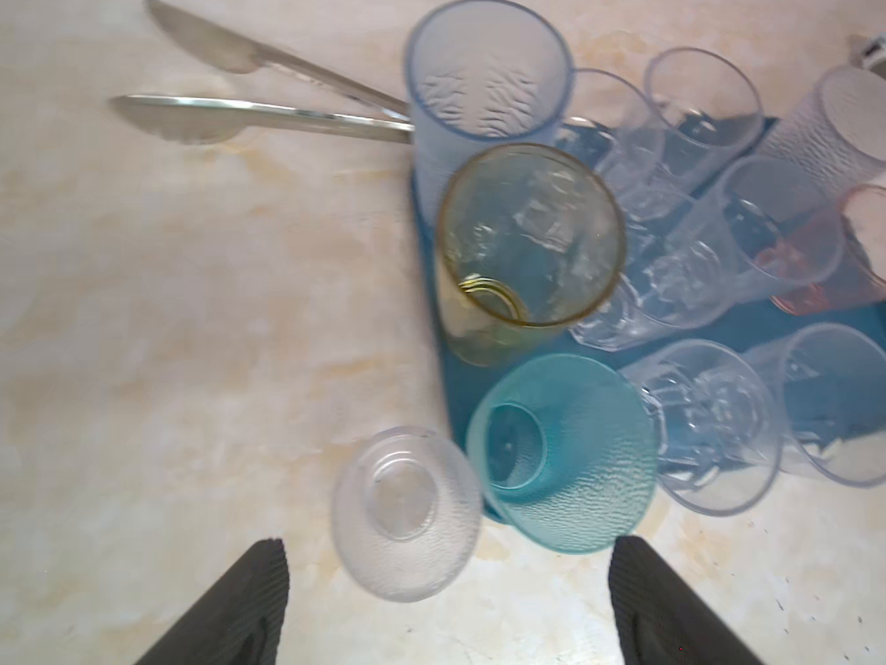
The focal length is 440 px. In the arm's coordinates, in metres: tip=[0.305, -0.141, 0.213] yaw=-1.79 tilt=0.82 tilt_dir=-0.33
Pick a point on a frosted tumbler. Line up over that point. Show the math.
Frosted tumbler: pixel (522, 72)
Where the gripper would land: (403, 515)
Gap right in the picture: about 0.056 m
Gap up in the picture: about 0.225 m
Picture right, in the arm's axes = (cos(yaw), sin(yaw)) = (cos(-1.79), sin(-1.79)) = (-0.217, -0.976)
Picture up, in the arm's axes = (-sin(yaw), cos(yaw)) = (0.976, -0.217)
Move = gap right * picture right + gap up * picture up = 0.056 * (-0.217, -0.976) + 0.225 * (0.976, -0.217) = (0.207, -0.103) m
Goal = tip + move = (0.305, -0.141) + (0.207, -0.103) = (0.512, -0.244) m
Length of the move = sqrt(0.207^2 + (-0.103)^2) = 0.231 m
Lined up before moving (within 0.02 m)? 0.231 >= 0.02, so no
